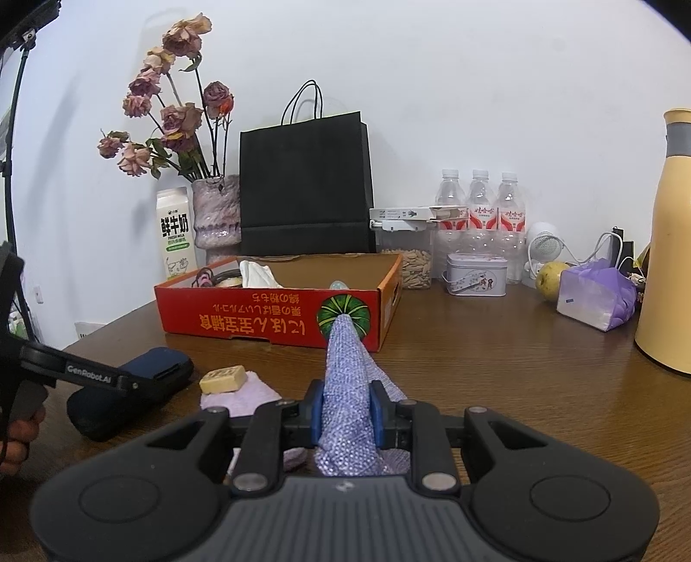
What is the true 3D distance from the spot at <468, 373> to the spot at <107, 137>?
(A) 840mm
(B) 553mm
A
Looking at this photo, would you say the spot at <248, 378> is nearer to the camera than the spot at <119, 305>?
(A) No
(B) Yes
B
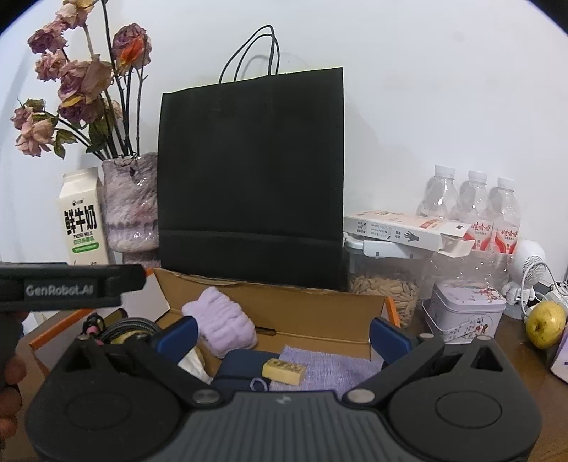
What is the true 3D distance from the spot at <357, 109> to the spot at <173, 116>?
(A) 98mm
(B) 268mm
(C) 137mm
(D) 191mm
B
Looking at this photo, would you say the spot at <382, 304> is nearer to the camera than the spot at <149, 265>?
(A) Yes
(B) No
A
